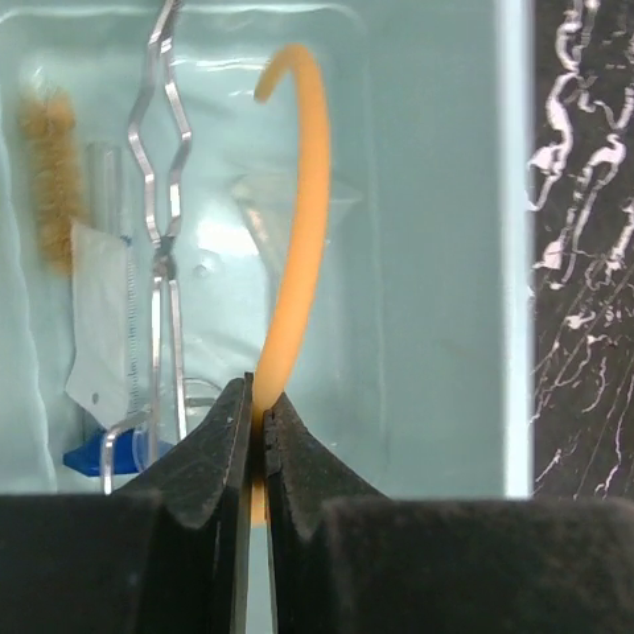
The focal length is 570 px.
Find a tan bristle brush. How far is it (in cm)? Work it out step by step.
Location: (48, 111)
Edges: (44, 97), (68, 274)
Apparent size = √((68 − 44)² + (274 − 97)²) = 179 px
True size ≈ 8.9 cm
Distance = focal length × true size / apparent size = 570 × 8.9 / 179 = 28.3 cm
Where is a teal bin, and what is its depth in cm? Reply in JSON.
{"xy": [410, 388], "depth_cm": 28.5}
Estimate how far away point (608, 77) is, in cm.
35.8
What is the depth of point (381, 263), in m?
0.30
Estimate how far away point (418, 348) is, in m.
0.27
